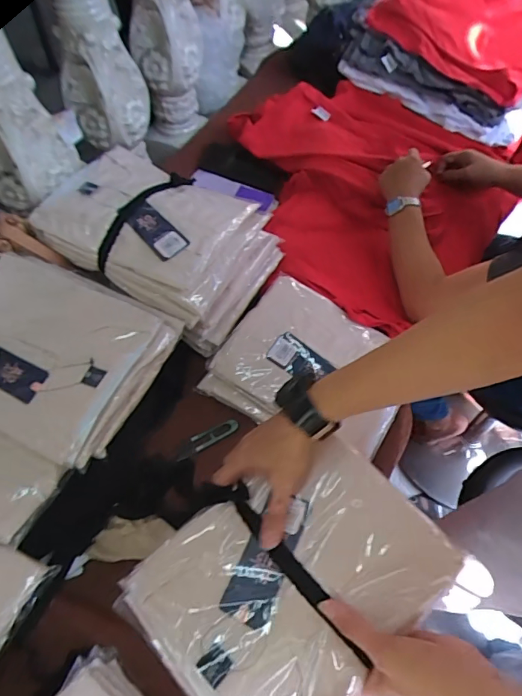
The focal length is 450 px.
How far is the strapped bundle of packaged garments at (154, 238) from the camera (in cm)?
71.5
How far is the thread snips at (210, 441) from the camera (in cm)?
64.3
